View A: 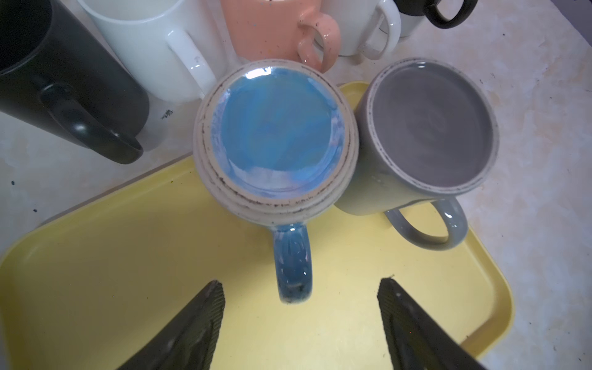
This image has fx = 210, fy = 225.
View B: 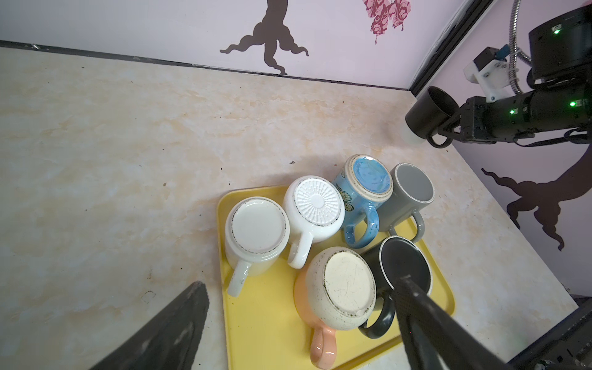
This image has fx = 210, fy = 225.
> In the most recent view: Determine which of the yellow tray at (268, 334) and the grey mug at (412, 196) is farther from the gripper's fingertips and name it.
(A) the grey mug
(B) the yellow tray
(A)
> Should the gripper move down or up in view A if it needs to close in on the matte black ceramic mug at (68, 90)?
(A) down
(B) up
(B)
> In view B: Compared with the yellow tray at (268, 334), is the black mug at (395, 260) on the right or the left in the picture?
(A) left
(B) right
(B)
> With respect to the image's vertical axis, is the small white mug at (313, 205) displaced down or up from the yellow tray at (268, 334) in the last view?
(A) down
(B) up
(B)
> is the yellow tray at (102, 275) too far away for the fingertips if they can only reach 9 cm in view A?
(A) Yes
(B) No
(A)
